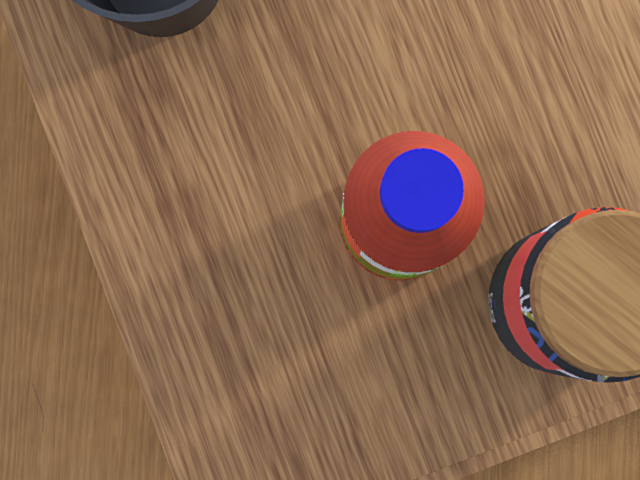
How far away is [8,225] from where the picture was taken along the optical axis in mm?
922

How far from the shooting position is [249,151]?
2.053 feet

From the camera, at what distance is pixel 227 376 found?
61.9 centimetres

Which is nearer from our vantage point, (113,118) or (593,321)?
(593,321)

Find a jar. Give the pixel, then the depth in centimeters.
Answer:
(573,297), 49.9 centimeters

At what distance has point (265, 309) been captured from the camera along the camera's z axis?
2.037 feet

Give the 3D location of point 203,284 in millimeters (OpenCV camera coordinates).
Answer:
(-54, 21, 622)

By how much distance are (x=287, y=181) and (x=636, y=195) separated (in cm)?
16.3

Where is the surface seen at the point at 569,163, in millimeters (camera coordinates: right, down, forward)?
(116, -36, 626)

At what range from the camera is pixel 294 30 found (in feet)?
2.067

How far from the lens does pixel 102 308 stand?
0.918m

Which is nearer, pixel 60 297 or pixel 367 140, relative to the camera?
pixel 367 140

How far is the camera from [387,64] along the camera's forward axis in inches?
24.76

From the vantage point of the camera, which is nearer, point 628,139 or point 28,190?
point 628,139

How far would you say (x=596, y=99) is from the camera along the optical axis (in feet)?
2.060

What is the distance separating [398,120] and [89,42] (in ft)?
0.491

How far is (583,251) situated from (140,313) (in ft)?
0.721

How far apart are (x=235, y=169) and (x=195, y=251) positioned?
0.043 metres
